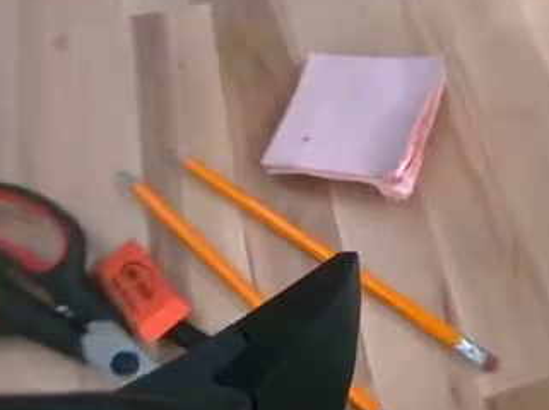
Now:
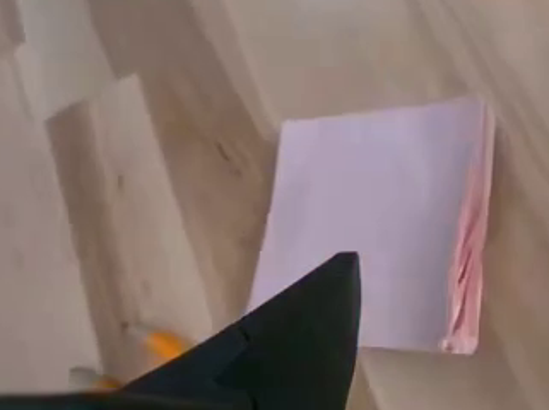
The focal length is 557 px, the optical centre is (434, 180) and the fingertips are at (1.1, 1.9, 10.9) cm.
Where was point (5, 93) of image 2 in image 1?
out of view
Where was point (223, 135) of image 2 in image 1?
[264, 53]
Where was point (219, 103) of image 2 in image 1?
[266, 33]
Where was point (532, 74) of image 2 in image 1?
[471, 62]
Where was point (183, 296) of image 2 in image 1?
[216, 144]
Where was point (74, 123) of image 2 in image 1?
[155, 25]
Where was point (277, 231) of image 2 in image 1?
[293, 117]
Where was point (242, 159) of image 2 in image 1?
[274, 70]
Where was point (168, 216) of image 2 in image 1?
[214, 94]
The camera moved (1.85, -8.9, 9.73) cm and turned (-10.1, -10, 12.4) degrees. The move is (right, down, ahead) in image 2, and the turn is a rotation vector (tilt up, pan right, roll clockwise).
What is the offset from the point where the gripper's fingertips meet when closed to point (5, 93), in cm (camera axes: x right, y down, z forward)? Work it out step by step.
Match in image 1: out of view, so can't triangulate
Depth by eye ≈ 22.5 cm
Right of the camera ≈ -17.6 cm
Down from the camera ≈ -3.6 cm
From the fingertips = (right, down, depth) - fingertips = (-17.6, -3.6, 22.5) - (1.1, 1.9, 10.9) = (-18.7, -5.5, 11.6) cm
Between the fingers? no
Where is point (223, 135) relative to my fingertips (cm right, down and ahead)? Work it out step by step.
Match in image 1: (264, 53)
Lens distortion: small
With the camera's turn undone = (264, 53) rotated by (10.1, 10, -12.4) degrees = (326, -17)
Shift in y = -17 - 135 = -152 px
Pixels from centre = -17 - 180 = -197 px
Depth = (focal length · move down - pixels from centre · move ahead) / shift = (557 · (-8.9) - (-197) · 9.73) / (-152) = (-4957.3 - (-1916.81)) / (-152) = -3040.49 / (-152) = 20.0 cm
Right of the camera = (x - centre x) · depth / focal length = (223 - 434) · 20.0 / 557 = -7.6 cm
Down from the camera = (y - centre y) · depth / focal length = (135 - 180) · 20.0 / 557 = -1.6 cm
From the fingertips = (right, down, depth) - fingertips = (-7.6, -1.6, 20.0) - (1.1, 1.9, 10.9) = (-8.7, -3.5, 9.1) cm
Between the fingers? no
